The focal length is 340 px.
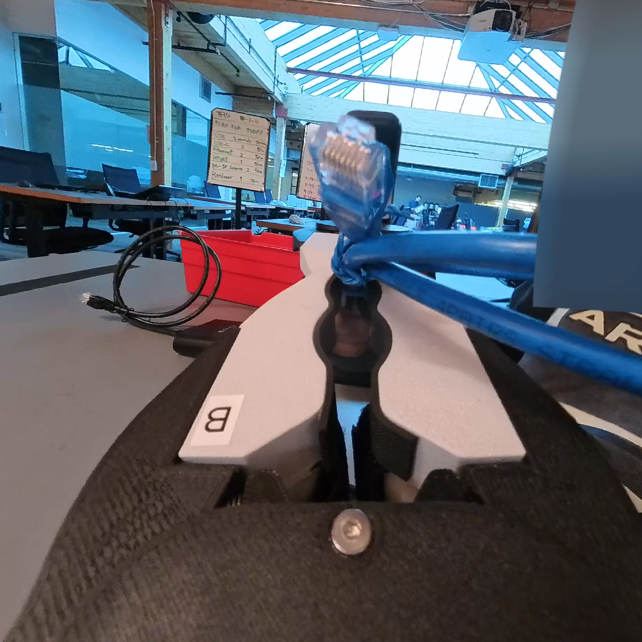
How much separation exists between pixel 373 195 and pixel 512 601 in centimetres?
7.2

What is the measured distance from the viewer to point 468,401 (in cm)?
7.2

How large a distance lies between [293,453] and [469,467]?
3.3 centimetres

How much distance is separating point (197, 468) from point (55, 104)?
20.497 feet

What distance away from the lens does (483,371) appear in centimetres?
7.8

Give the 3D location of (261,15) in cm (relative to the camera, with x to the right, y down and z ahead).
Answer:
(-66.3, -349.3, 375.5)

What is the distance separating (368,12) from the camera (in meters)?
3.469

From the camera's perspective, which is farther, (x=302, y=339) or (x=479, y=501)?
(x=302, y=339)

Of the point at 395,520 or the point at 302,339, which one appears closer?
the point at 395,520

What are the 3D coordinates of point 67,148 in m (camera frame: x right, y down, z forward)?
(-3.283, -2.286, 4.709)

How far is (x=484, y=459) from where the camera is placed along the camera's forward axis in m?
0.062

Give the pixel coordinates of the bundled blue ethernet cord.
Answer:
(566,356)

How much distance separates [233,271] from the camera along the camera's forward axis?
1.836 feet

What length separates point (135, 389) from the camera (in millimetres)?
315

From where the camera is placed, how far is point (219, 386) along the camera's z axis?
81 mm

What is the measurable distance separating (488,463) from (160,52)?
543.4cm

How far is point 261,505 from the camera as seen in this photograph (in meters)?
0.057

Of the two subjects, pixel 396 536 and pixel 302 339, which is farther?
pixel 302 339
